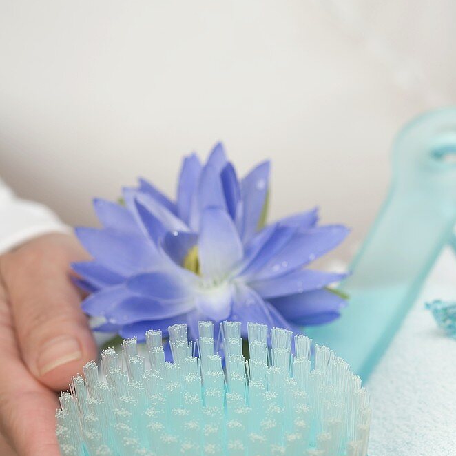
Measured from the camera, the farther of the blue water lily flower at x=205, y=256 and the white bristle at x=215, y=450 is the blue water lily flower.
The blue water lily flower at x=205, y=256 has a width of 94 mm.
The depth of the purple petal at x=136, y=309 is 384 mm.
